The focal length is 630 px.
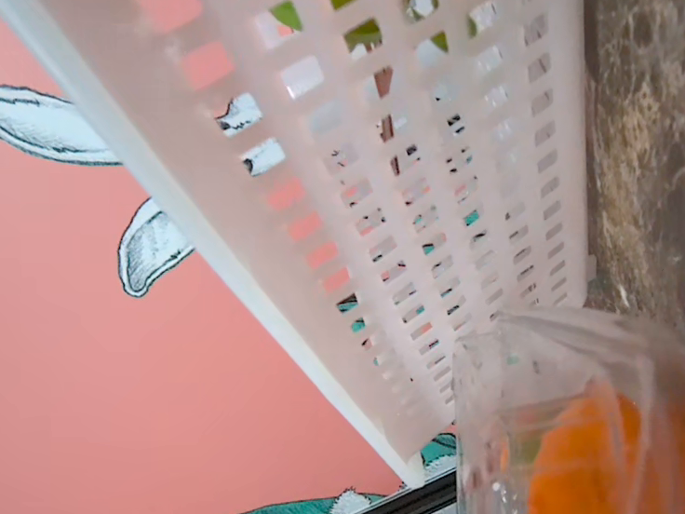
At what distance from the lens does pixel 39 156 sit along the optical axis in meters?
0.471

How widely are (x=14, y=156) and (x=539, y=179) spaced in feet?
1.248

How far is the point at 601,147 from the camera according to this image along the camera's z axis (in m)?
0.202

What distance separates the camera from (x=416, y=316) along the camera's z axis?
0.189 m

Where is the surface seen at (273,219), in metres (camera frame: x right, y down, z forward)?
(-0.012, -0.006, 0.142)

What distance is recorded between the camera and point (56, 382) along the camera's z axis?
599 millimetres

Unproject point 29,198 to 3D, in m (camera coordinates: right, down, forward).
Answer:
(-0.191, -0.029, 0.489)

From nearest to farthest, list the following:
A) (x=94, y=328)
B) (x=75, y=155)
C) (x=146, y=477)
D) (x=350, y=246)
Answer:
1. (x=350, y=246)
2. (x=75, y=155)
3. (x=94, y=328)
4. (x=146, y=477)

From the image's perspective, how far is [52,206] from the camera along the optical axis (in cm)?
49.3

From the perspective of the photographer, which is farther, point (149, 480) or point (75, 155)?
point (149, 480)

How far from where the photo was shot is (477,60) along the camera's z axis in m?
0.149

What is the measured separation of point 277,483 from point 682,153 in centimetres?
68.5

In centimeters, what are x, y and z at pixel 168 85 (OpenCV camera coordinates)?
(-2.5, -2.4, 11.7)

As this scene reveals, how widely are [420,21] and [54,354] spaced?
1.686ft

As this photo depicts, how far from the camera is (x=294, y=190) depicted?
0.143 m

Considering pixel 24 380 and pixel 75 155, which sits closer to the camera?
pixel 75 155

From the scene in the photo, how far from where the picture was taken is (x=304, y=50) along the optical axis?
0.426ft

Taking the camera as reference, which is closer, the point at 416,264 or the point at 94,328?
the point at 416,264

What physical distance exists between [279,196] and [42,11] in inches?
1.99

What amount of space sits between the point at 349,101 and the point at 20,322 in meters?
0.481

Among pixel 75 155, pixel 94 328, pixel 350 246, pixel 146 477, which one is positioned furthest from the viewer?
pixel 146 477

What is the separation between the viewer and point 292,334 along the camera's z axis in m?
0.160

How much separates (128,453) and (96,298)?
19.8 centimetres
